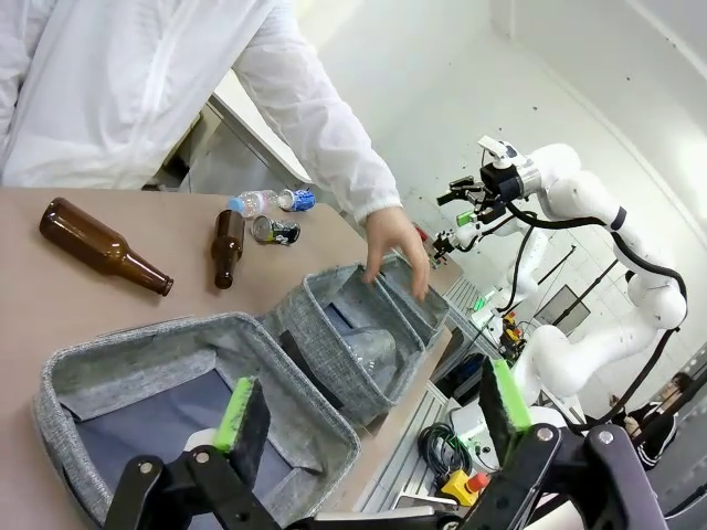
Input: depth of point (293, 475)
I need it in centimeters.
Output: 41.2 cm
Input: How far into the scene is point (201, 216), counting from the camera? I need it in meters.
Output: 0.676 m
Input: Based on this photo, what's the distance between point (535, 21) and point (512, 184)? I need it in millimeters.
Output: 2701 mm
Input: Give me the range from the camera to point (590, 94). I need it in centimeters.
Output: 260.8 cm
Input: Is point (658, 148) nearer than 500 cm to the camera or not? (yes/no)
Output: Yes
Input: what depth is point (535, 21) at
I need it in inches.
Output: 97.7 in
